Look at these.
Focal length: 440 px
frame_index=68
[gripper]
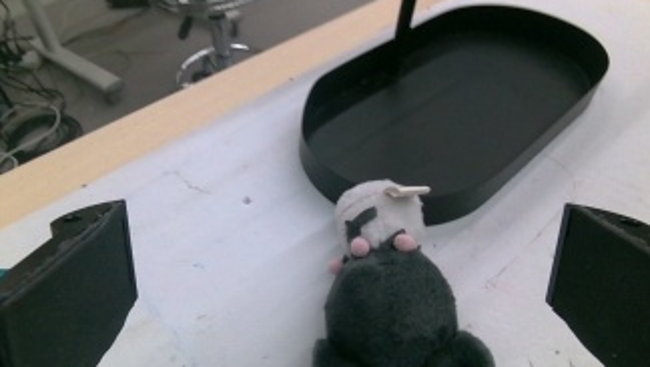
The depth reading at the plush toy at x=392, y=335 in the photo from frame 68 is 7.4 inches.
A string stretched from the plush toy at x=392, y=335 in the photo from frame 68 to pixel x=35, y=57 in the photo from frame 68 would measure 74.7 inches.
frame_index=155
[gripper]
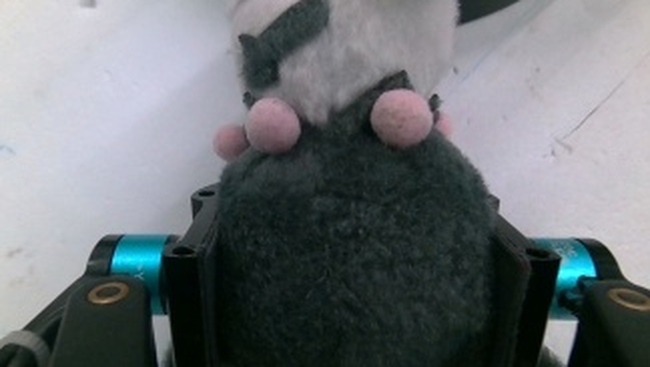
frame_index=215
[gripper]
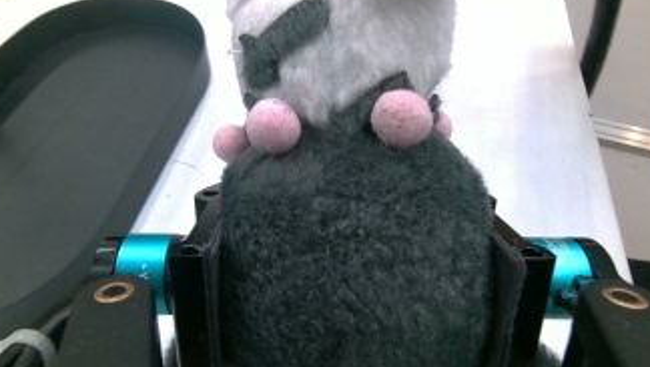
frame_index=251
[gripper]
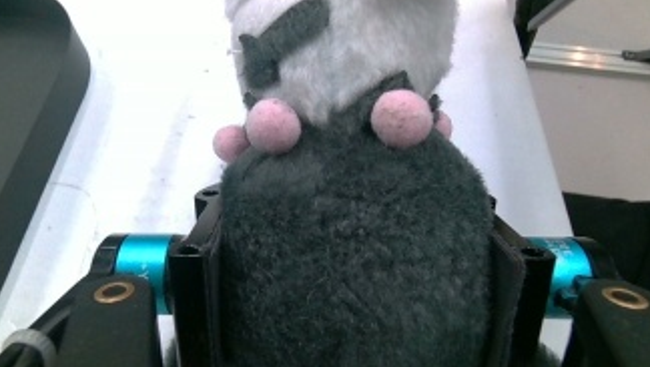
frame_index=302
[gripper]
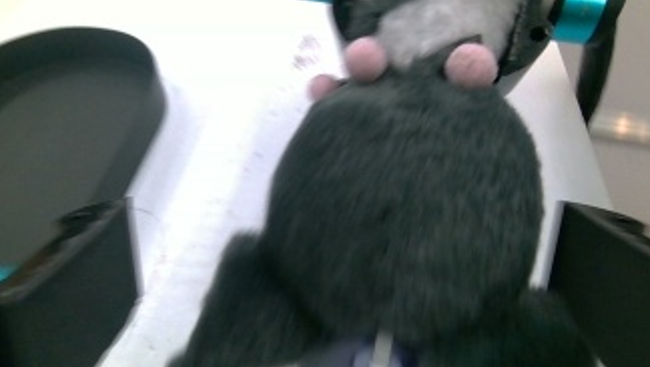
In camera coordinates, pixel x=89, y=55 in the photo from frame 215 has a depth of 14.3 inches.
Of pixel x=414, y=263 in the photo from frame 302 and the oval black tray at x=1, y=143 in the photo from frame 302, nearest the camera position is pixel x=414, y=263 in the photo from frame 302.
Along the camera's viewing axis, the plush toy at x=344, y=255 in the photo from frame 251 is 2.4 inches out.
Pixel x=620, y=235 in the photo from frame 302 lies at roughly 3.1 inches from the camera.
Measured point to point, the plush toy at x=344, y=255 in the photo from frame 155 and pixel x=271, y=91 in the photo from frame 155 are 1.1 inches apart.
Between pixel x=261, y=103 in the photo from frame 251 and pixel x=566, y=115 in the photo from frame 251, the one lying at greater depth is pixel x=566, y=115 in the photo from frame 251.
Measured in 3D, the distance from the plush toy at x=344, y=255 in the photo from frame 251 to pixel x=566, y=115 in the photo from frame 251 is 55.6 inches.
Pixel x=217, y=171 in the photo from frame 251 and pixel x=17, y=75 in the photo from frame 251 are 6.6 inches apart.
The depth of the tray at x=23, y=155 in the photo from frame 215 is 11.5 inches.
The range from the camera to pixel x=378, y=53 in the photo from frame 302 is 3.9 inches.
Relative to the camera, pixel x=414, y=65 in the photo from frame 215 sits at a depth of 2.8 inches.
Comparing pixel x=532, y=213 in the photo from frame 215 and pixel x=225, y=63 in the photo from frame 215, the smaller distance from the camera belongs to pixel x=532, y=213 in the photo from frame 215.
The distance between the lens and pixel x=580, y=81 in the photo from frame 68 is 15.7 inches.
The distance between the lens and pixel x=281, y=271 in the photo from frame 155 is 2.4 inches.
